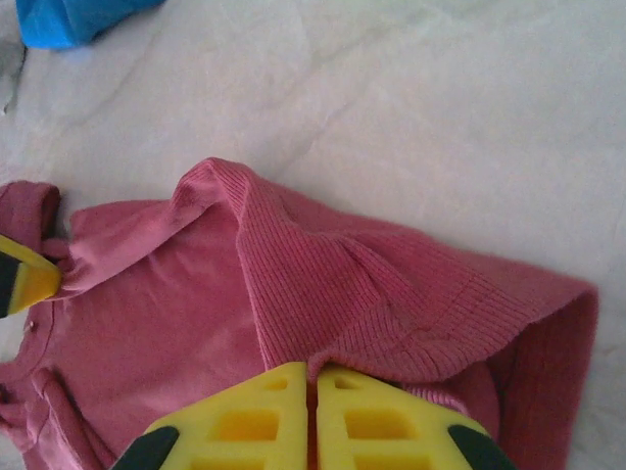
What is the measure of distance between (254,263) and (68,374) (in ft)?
0.837

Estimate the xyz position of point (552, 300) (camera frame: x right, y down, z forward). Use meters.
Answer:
(0.063, 0.017, 0.106)

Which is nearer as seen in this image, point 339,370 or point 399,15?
point 339,370

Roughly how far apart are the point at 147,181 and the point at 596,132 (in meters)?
0.247

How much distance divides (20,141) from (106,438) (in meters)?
0.387

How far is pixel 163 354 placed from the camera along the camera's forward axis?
0.225 meters

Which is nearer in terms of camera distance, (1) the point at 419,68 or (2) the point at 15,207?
(1) the point at 419,68

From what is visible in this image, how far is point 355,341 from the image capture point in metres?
0.107

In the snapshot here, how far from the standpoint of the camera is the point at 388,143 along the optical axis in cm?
15.7

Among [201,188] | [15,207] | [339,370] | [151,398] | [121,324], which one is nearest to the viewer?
[339,370]

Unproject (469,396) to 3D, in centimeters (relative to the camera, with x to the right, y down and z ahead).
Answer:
(4.1, 4.3, 10.7)

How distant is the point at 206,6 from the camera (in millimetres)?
248

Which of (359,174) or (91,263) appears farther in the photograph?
(91,263)

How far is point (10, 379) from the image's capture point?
0.367m

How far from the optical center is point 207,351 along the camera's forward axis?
0.200 metres

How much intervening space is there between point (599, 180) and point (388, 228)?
0.064 meters

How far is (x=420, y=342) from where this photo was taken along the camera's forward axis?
106 millimetres

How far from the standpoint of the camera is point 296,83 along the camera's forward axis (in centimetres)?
19.2

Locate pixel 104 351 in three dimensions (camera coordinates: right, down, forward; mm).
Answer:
(-141, 79, 268)

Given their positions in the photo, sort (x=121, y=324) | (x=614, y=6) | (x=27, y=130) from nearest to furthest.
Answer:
(x=614, y=6)
(x=121, y=324)
(x=27, y=130)

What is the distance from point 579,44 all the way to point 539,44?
1.1 centimetres

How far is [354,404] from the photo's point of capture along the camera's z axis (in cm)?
7.1

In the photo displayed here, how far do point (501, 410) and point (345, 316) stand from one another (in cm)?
5.3
